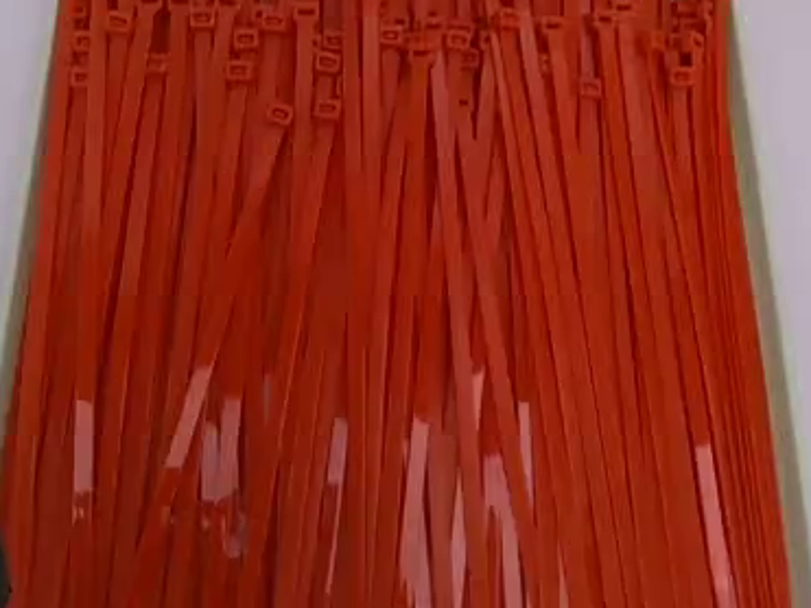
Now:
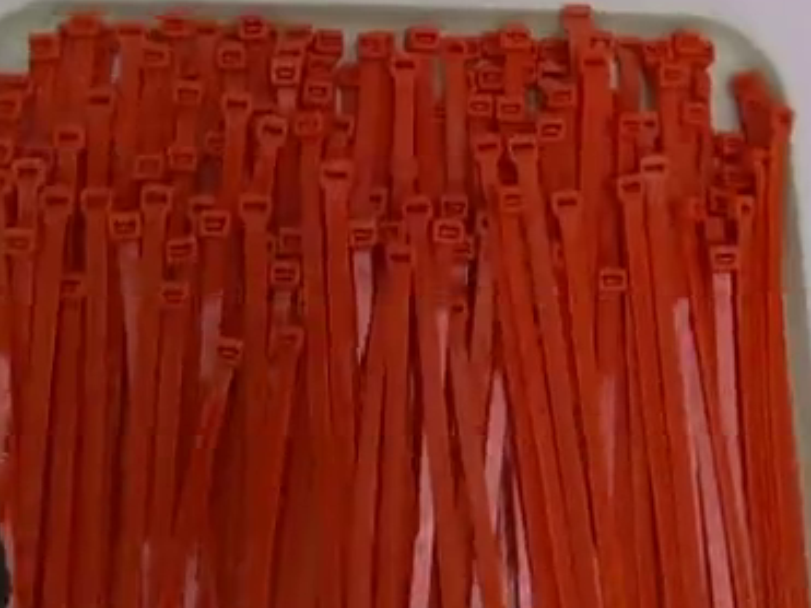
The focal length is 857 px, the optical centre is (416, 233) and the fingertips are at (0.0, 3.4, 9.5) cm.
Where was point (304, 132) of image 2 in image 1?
out of view
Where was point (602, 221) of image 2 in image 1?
[582, 44]
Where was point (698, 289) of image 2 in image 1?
[660, 104]
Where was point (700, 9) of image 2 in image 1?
out of view
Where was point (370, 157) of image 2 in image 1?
out of view
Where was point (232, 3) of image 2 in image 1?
out of view
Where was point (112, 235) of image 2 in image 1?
[191, 25]
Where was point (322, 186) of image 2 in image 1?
out of view
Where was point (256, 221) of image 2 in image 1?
[306, 23]
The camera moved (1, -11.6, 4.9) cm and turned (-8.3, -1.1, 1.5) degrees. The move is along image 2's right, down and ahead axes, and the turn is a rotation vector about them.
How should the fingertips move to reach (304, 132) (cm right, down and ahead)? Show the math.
Same point in image 1: out of view, so can't triangulate
Depth by eye ~ 25.6 cm
Right of the camera = (x - centre x) * depth / focal length = (304 - 416) * 25.6 / 857 = -3.3 cm
Down from the camera = (y - centre y) * depth / focal length = (132 - 233) * 25.6 / 857 = -3.0 cm
Offset = (right, down, depth) - fingertips = (-3.3, -3.0, 25.6) - (0.0, 3.4, 9.5) = (-3.3, -6.4, 16.1) cm
Between the fingers? no
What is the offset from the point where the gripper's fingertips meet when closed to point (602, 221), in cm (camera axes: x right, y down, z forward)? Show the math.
Same point in image 1: (582, 44)
Lens distortion: small
With the camera's turn undone = (582, 44) rotated by (8.3, 1.1, -1.5) degrees = (600, -97)
Disparity in y = -97 - 221 = -318 px
Pixels from centre = -97 - 233 = -330 px
Depth = (focal length * move down - pixels from centre * move ahead) / disparity = (857 * (-11.6) - (-330) * 4.9) / (-318) = (-9941.2 - (-1617)) / (-318) = -8324.2 / (-318) = 26.2 cm
Right of the camera = (x - centre x) * depth / focal length = (602 - 416) * 26.2 / 857 = 5.7 cm
Down from the camera = (y - centre y) * depth / focal length = (221 - 233) * 26.2 / 857 = -0.4 cm
Offset = (right, down, depth) - fingertips = (5.7, -0.4, 26.2) - (0.0, 3.4, 9.5) = (5.7, -3.8, 16.7) cm
Between the fingers? no
